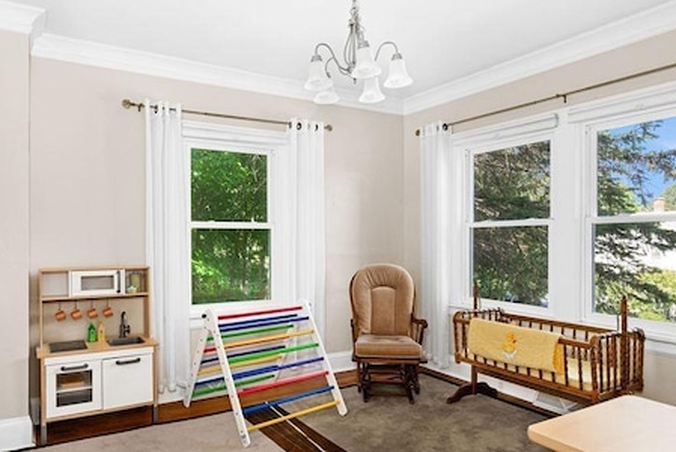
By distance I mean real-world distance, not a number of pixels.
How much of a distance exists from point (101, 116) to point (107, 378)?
71.4 inches

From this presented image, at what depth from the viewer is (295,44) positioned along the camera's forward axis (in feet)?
11.4

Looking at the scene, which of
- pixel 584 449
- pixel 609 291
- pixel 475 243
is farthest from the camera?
pixel 475 243

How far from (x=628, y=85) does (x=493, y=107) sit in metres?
1.04

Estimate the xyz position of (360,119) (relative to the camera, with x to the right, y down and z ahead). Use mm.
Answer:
(202, -1014, 4782)

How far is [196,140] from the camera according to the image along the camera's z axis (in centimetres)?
391

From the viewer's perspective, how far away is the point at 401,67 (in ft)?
8.65

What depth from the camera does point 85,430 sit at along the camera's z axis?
3051 mm

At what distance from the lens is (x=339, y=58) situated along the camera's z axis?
12.4ft

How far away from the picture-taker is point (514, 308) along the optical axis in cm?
422

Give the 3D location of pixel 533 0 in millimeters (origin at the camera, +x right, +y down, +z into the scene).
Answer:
(1117, -1301, 3006)

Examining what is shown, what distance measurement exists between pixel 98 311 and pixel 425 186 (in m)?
2.99

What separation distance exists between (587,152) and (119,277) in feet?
11.2

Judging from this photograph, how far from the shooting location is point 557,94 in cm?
381

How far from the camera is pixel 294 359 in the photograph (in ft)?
13.6

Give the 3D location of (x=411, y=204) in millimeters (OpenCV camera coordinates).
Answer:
(714, -216, 5008)

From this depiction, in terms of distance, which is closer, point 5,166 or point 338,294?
point 5,166

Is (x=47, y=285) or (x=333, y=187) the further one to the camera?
(x=333, y=187)

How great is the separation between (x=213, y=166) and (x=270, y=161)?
538 millimetres

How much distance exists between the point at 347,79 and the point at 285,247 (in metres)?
1.55

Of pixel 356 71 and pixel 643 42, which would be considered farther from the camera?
pixel 643 42

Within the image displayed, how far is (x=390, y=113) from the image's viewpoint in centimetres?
500

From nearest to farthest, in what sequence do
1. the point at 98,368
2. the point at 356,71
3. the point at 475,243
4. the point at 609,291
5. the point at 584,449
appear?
the point at 584,449 < the point at 356,71 < the point at 98,368 < the point at 609,291 < the point at 475,243
